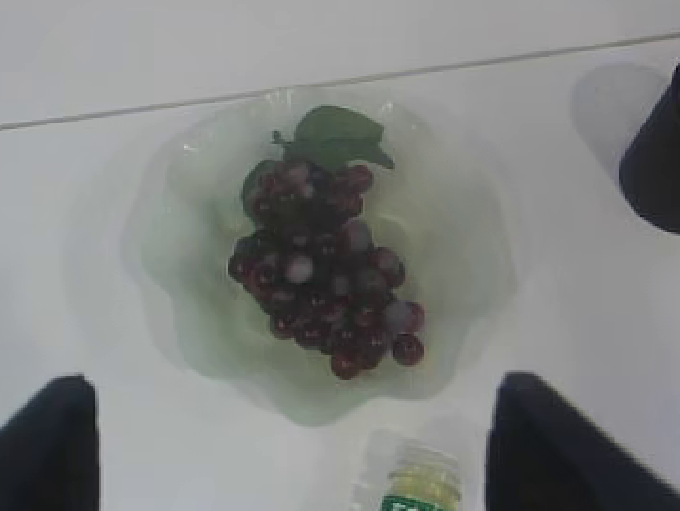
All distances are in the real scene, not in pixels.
Going straight from the spot at x=99, y=247 to the spot at x=580, y=18 covers 0.397 m.
The spot at x=580, y=18 appears at a camera distance of 0.714 m.
The spot at x=464, y=270 has a depth from the camera of 0.589 m.
A string stretched from the spot at x=339, y=208 to the spot at x=31, y=183 would measure 0.216 m.
